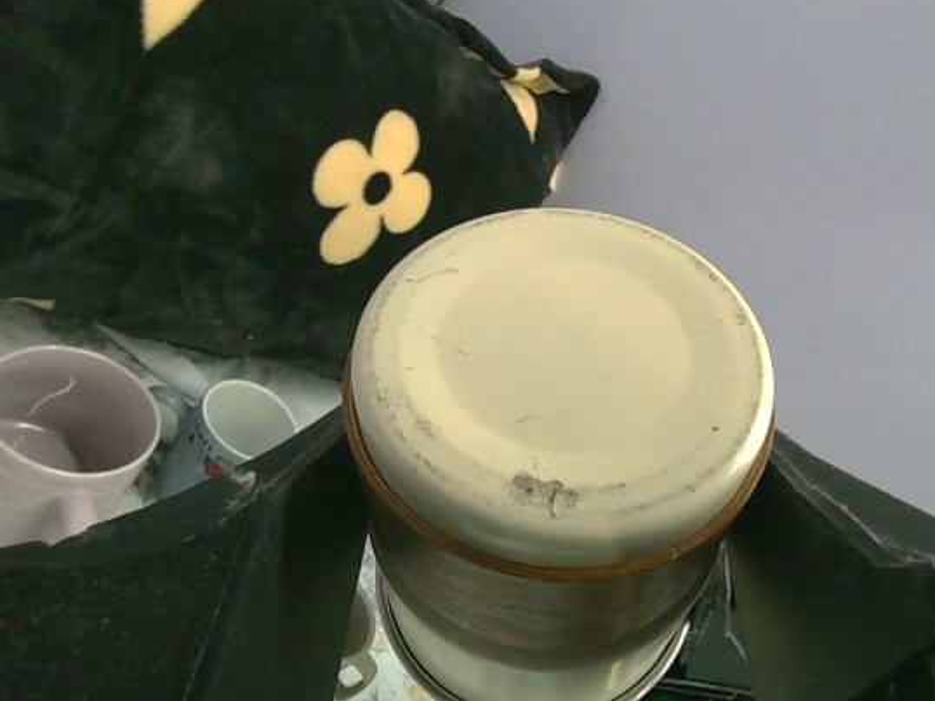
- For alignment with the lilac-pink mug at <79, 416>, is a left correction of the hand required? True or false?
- true
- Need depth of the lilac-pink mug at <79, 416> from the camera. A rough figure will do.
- 42cm
